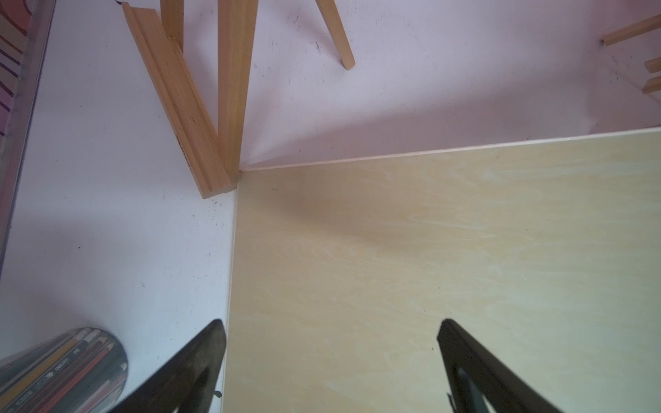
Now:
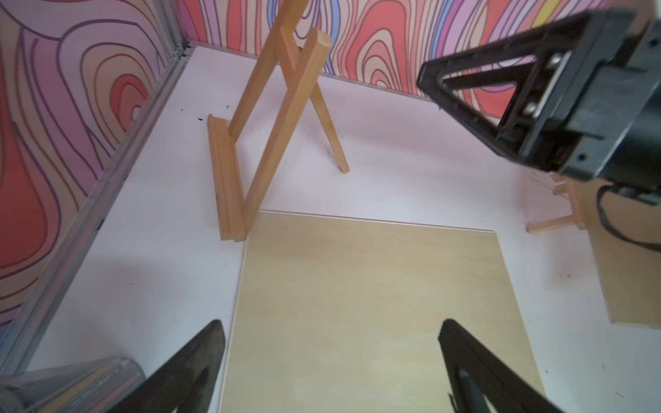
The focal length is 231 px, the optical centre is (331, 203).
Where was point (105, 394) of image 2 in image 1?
[58, 386]
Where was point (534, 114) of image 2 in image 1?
out of view
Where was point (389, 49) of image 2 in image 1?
out of view
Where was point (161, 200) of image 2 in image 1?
[92, 135]
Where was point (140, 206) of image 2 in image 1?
[66, 146]
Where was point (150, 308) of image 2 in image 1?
[111, 273]
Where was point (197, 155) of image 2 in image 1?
[129, 63]
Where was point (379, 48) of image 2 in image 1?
out of view
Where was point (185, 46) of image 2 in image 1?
out of view
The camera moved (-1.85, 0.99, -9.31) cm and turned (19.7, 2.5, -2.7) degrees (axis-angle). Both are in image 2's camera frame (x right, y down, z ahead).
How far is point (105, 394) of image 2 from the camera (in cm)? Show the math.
In image 1: (58, 386)
Lens distortion: small, but non-square pixels can throw off triangulation
Estimated depth ≈ 20.7 cm
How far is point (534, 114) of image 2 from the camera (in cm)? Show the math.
In image 1: out of view, so can't triangulate
Estimated depth ≈ 12.0 cm
